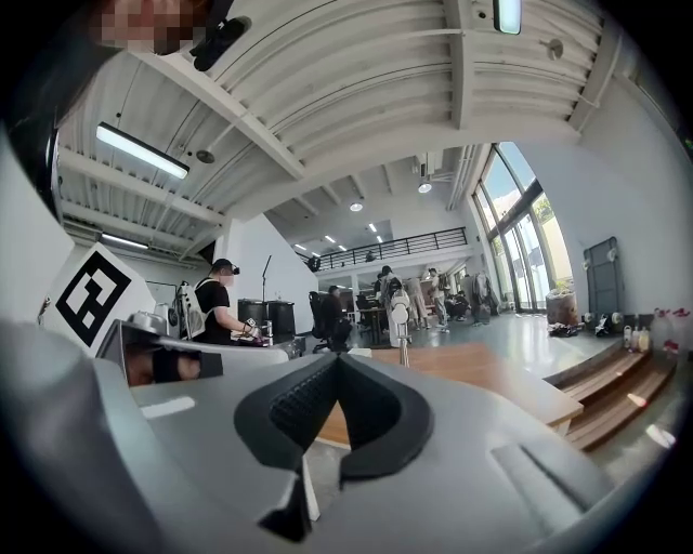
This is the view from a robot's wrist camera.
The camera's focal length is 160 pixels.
**For the spot at (339, 208) and the spot at (400, 167), whose distance to the camera is larger? Answer in JSON.**
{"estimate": "spot at (339, 208)"}

**If I'm looking through this camera, how far away is the spot at (312, 152)? (Unit: feet) Answer in JSON.**
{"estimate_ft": 5.6}

**Let me know the depth of the spot at (291, 229). (Unit: feet) Answer in JSON.**
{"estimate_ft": 28.6}

**Please tell me the depth of the spot at (229, 251) as seen from the camera. (Unit: feet) Answer in JSON.**
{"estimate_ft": 7.4}

